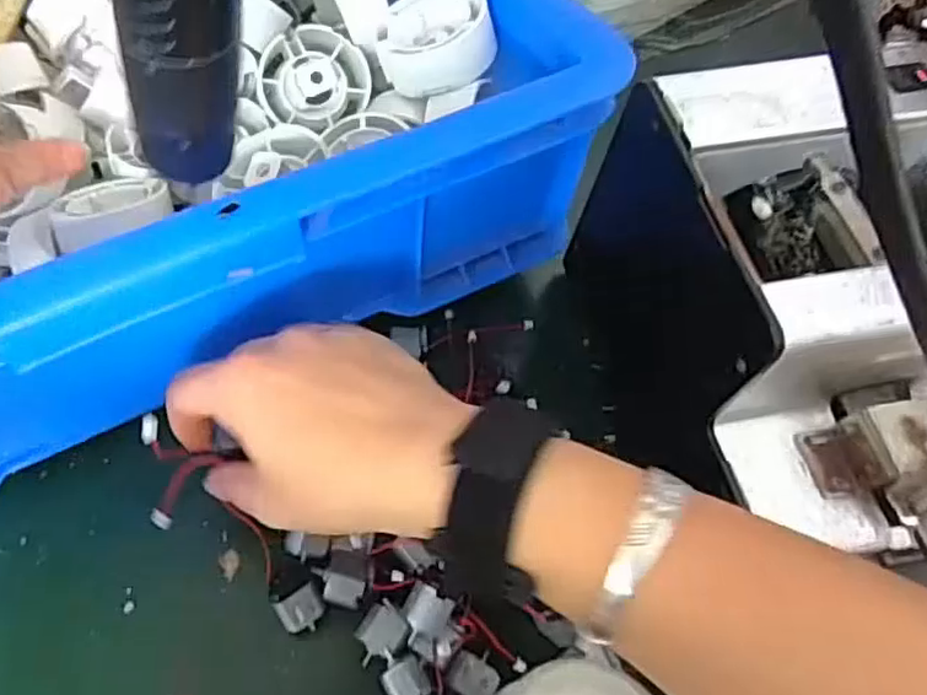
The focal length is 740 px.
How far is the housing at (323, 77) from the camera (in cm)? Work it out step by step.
Edges: (258, 81), (373, 82)
Real size ~ 5.7 cm
Size in the image = sqrt((373 - 258)**2 + (82 - 81)**2) = 115 px
Distance = focal length * real size / size in the image = 740 * 5.7 / 115 = 36.7 cm
